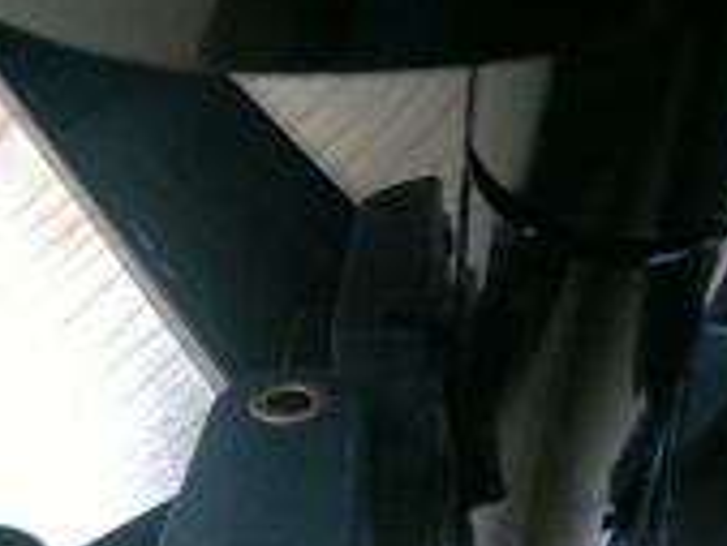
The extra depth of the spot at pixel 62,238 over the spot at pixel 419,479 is 62 mm.
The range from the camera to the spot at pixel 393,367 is 81 mm.
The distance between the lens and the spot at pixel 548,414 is 74 mm.
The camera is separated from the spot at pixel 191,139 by 137 mm.
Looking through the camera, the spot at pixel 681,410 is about 79 mm away.
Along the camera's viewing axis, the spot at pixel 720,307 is 79 mm out.
